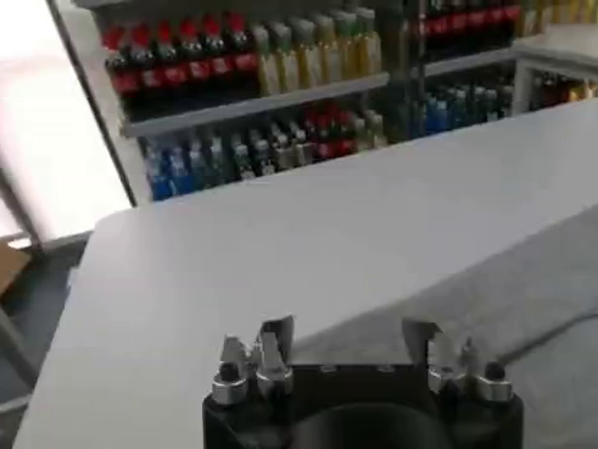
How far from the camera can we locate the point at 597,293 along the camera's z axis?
0.325 m

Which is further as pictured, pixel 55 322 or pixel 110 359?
pixel 55 322

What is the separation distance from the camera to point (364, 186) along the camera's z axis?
1.848ft

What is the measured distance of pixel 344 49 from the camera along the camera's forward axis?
1316 mm

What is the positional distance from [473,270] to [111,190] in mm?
1912

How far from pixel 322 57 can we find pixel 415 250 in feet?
3.453

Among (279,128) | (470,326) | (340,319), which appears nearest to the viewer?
(470,326)

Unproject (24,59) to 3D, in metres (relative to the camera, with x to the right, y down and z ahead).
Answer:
(-1.073, -0.648, 1.651)

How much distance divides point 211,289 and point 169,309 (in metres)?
0.044

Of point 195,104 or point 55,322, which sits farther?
point 55,322

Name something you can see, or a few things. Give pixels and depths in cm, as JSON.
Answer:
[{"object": "grey shirt", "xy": [580, 317], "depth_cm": 30.9}]

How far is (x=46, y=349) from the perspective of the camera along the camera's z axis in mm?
1471

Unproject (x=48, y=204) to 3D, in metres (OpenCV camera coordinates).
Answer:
(-1.154, -0.092, 1.924)

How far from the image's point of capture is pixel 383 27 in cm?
132.3

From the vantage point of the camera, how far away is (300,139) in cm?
139.7

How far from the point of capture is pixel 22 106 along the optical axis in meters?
1.723

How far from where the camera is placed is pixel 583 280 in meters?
0.341

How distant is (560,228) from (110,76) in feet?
3.991
